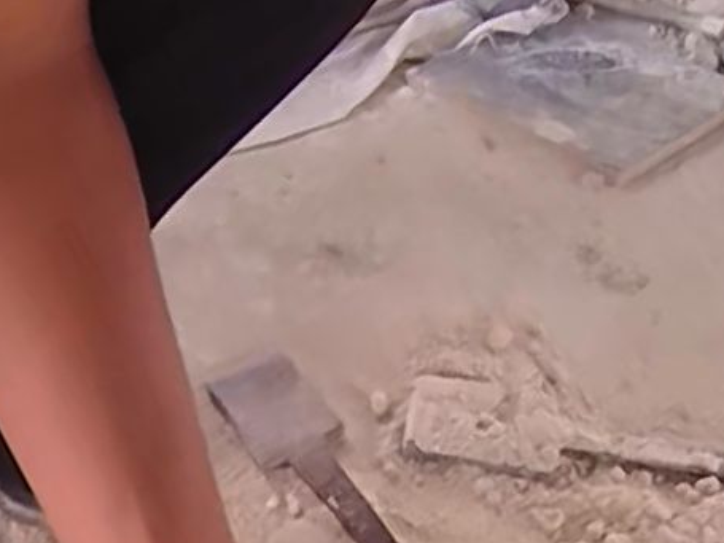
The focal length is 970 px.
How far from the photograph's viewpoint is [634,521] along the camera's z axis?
1.780 feet

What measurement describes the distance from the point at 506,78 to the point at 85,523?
70.0 cm

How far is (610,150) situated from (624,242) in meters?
0.113

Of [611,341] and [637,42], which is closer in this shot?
[611,341]

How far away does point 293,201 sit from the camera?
2.511ft

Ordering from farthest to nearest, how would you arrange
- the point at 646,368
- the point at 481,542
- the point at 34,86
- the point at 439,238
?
the point at 439,238 → the point at 646,368 → the point at 481,542 → the point at 34,86

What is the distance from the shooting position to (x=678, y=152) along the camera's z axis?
860 millimetres

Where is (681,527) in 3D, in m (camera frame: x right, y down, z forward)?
(0.181, 0.145, 0.536)

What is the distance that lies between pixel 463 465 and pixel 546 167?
34.5 cm

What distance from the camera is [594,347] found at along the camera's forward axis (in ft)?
2.168

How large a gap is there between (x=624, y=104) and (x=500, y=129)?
0.391ft

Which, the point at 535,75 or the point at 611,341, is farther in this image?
the point at 535,75

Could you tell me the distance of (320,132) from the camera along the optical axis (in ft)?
2.747

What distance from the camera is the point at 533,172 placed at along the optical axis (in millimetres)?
824

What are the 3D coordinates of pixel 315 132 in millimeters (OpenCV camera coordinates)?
(-39, -118, 836)

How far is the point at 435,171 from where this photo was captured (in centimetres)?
83.2

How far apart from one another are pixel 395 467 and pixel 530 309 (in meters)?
0.171

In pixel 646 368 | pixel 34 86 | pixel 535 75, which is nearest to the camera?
pixel 34 86

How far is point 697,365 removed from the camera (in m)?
0.658

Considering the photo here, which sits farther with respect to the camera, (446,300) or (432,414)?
(446,300)

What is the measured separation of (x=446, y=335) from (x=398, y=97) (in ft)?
1.094

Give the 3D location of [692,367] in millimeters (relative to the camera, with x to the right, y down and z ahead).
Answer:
(228, 66, 656)

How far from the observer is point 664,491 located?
56.0 cm
